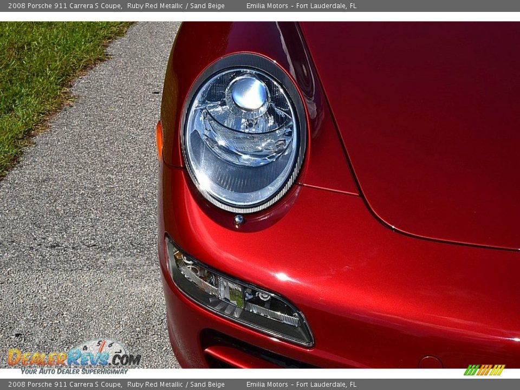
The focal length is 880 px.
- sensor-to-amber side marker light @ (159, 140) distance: 1.70 m
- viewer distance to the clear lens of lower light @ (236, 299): 1.42 m
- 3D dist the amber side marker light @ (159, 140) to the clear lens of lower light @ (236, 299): 0.42 m
